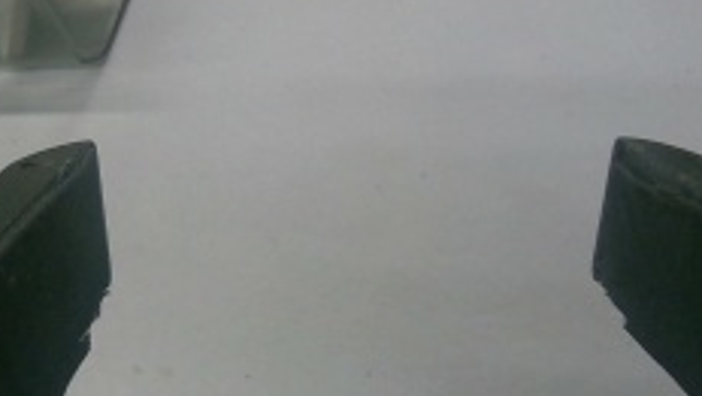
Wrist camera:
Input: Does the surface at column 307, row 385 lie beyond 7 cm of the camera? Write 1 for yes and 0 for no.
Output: 1
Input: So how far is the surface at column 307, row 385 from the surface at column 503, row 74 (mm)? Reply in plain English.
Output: The distance of the surface at column 307, row 385 from the surface at column 503, row 74 is about 101 mm.
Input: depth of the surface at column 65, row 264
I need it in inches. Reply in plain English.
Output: Relative to the camera, the surface at column 65, row 264 sits at a depth of 3.2 in.
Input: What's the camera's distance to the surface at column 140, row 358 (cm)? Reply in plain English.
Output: Seen from the camera, the surface at column 140, row 358 lies at a depth of 16.0 cm.
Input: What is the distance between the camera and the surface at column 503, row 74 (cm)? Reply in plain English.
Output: The distance from the camera to the surface at column 503, row 74 is 18.8 cm.
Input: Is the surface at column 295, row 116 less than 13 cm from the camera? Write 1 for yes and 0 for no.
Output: 0
